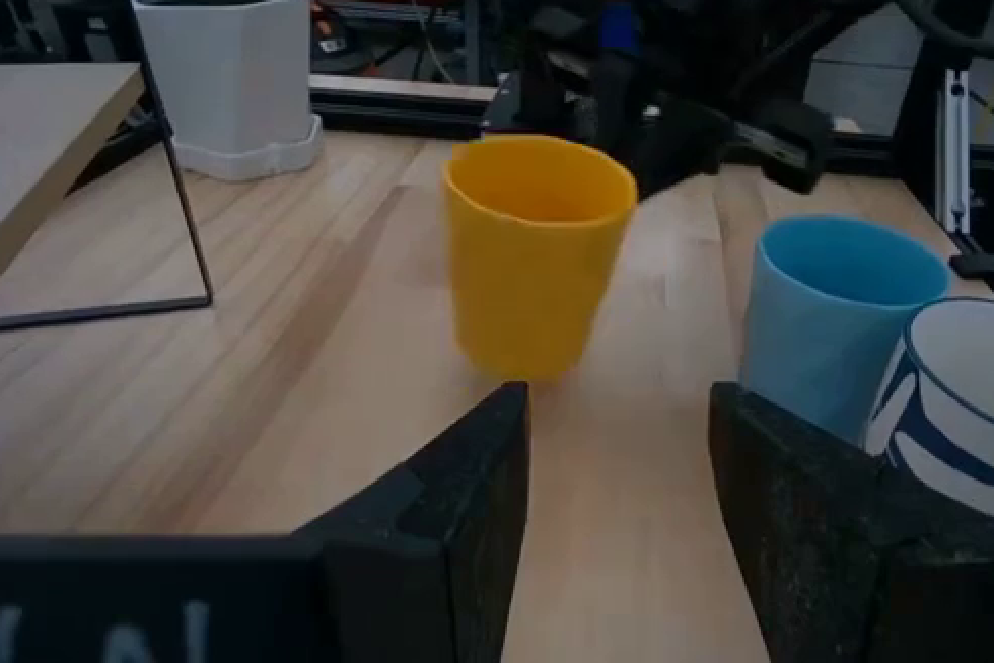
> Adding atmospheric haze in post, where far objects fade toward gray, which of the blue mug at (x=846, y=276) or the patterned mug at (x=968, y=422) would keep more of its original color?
the patterned mug
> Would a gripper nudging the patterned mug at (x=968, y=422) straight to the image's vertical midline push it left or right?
left
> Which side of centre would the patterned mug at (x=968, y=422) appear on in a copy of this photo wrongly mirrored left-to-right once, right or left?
left
